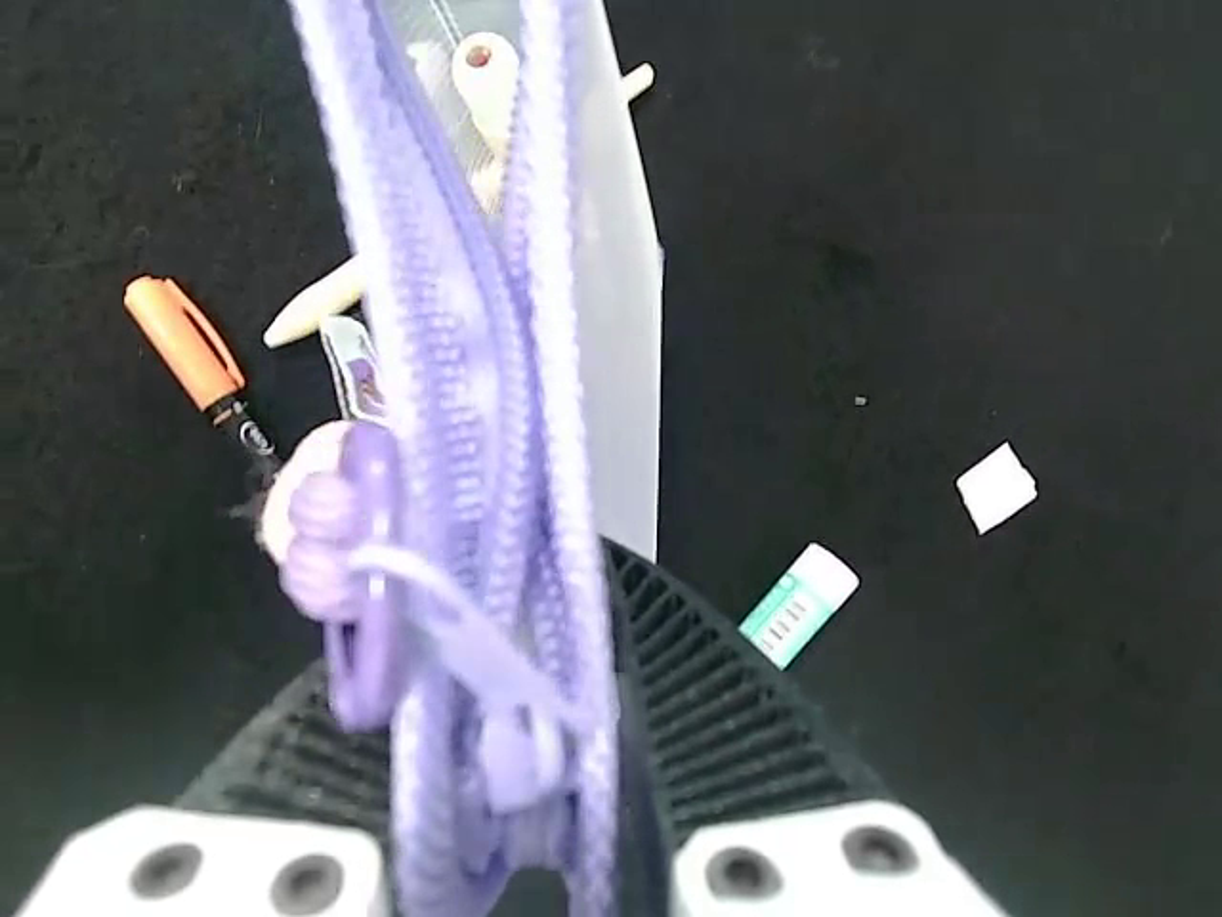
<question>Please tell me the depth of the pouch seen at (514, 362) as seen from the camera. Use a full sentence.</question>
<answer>The pouch seen at (514, 362) sits 10.2 cm from the camera.</answer>
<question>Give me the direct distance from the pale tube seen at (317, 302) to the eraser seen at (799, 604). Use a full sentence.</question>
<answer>The direct distance between the pale tube seen at (317, 302) and the eraser seen at (799, 604) works out to 18.0 cm.</answer>
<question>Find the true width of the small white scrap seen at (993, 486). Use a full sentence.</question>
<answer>To grasp the small white scrap seen at (993, 486), the gripper must open about 2.4 cm.</answer>
